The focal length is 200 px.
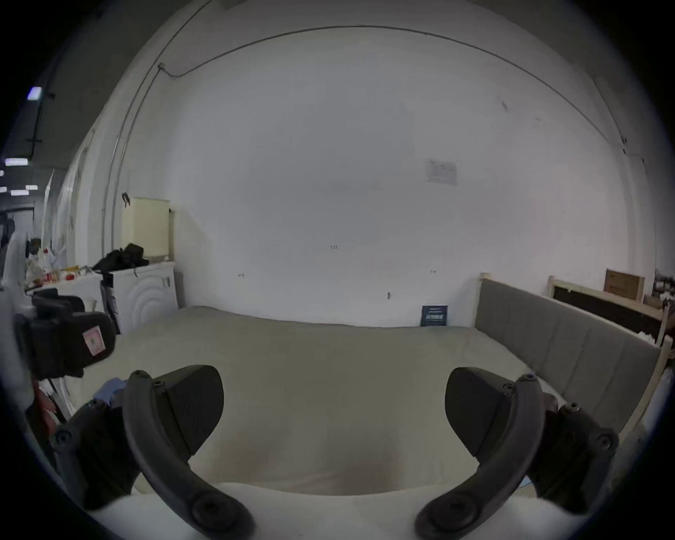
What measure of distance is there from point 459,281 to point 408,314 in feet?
1.278

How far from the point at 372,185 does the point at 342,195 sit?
18.9 centimetres

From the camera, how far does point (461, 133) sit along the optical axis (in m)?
0.978

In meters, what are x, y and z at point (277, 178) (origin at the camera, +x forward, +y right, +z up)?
(1.146, -0.381, 0.581)

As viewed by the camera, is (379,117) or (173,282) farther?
(173,282)

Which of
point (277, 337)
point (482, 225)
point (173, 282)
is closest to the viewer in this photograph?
point (277, 337)

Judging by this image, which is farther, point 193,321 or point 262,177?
point 262,177

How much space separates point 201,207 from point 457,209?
1777mm

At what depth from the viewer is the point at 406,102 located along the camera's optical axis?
99.0 centimetres

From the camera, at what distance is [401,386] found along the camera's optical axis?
22.81 inches

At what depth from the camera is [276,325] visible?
109.7 centimetres

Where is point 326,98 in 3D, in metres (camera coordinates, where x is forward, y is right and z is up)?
(1.038, -0.080, 1.178)

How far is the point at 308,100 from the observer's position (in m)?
1.049

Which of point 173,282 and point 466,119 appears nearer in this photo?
point 466,119

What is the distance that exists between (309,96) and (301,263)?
118.2 cm

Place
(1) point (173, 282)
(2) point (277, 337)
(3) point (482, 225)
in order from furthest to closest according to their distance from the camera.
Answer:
(1) point (173, 282)
(3) point (482, 225)
(2) point (277, 337)

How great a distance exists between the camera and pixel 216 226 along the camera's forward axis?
48.57 inches

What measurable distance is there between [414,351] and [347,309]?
0.497m

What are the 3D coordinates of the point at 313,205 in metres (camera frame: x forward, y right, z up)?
(1.148, -0.147, 0.386)

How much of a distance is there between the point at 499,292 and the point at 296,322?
1165mm

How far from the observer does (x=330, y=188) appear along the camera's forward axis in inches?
44.34

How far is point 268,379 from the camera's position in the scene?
0.597 metres

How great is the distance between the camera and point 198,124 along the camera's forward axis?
114.7cm
